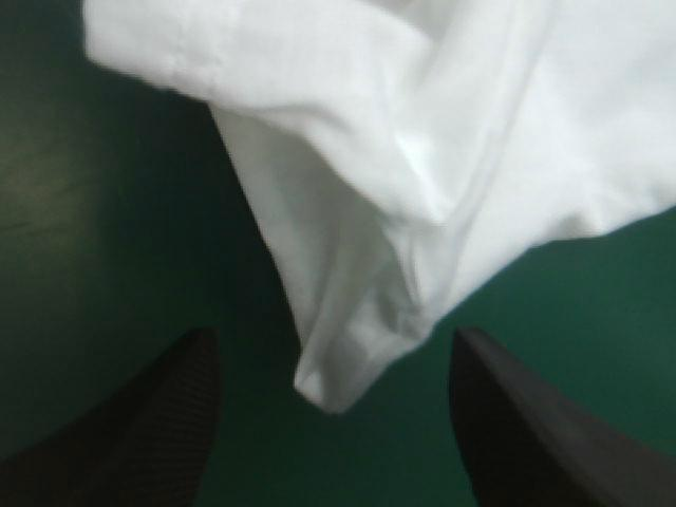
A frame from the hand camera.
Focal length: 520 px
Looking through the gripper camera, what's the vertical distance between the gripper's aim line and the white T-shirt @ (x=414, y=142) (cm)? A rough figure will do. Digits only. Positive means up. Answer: +5
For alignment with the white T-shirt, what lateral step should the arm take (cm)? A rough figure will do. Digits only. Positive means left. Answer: -1
